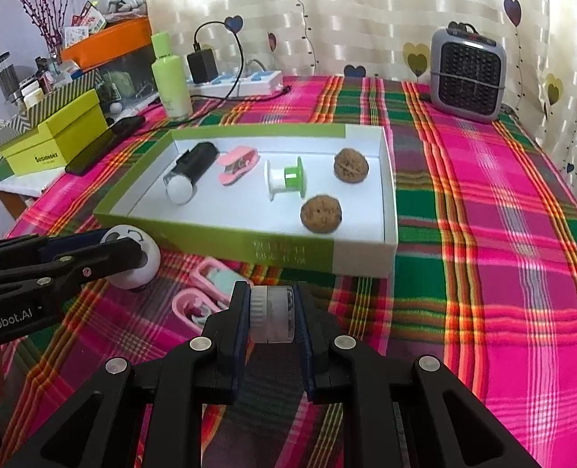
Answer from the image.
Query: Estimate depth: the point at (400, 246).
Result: 191 mm.
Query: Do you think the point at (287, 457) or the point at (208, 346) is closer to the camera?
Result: The point at (208, 346).
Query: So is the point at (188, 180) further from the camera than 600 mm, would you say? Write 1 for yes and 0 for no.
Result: 0
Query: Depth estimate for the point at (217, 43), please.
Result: 526 mm.
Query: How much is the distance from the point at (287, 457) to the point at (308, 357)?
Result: 84 mm.
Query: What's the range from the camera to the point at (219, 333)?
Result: 85 mm.
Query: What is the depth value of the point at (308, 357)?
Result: 76 mm.
